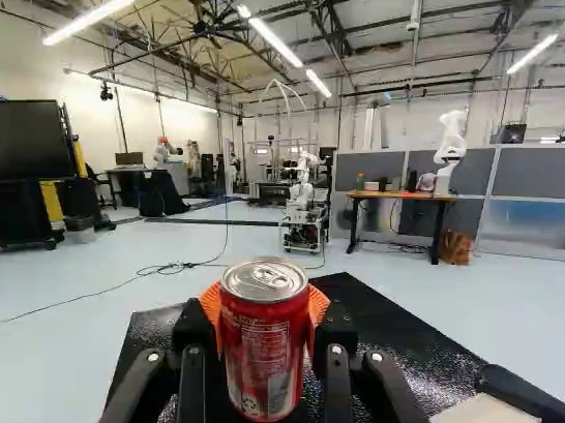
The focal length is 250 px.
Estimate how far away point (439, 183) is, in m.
2.620
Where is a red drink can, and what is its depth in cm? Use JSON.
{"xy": [264, 350], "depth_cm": 14.9}
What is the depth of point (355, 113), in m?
7.112
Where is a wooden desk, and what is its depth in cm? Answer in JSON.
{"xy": [403, 195], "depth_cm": 273.8}
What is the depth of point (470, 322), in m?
1.720
